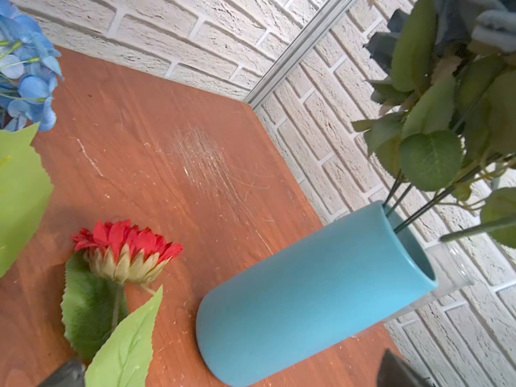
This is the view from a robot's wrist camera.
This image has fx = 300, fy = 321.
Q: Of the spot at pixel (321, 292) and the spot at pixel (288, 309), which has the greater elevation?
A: spot at pixel (321, 292)
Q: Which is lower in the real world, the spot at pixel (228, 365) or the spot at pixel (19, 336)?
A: spot at pixel (19, 336)
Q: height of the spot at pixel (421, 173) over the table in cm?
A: 25.3
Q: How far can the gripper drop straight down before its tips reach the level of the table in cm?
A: 19.1
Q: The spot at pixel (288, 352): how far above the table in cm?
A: 9.4
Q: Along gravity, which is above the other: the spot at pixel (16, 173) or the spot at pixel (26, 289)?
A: spot at pixel (16, 173)
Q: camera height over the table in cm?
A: 27.0
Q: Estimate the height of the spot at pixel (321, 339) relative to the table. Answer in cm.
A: 12.6
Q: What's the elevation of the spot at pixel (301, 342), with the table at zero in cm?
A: 11.1
